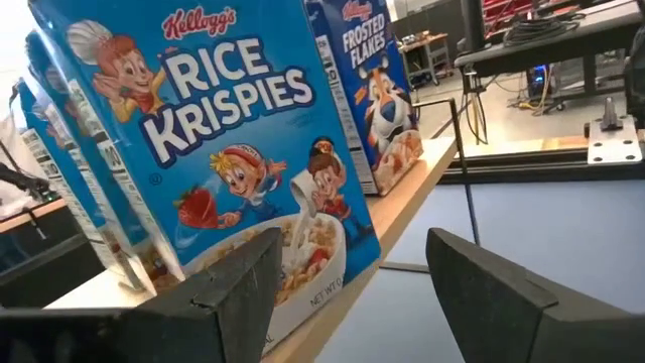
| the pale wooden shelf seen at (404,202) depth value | 0.192 m |
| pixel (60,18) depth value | 0.087 m |
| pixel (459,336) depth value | 0.085 m |
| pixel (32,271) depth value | 1.767 m |
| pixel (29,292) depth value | 1.755 m |
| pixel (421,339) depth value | 0.275 m |
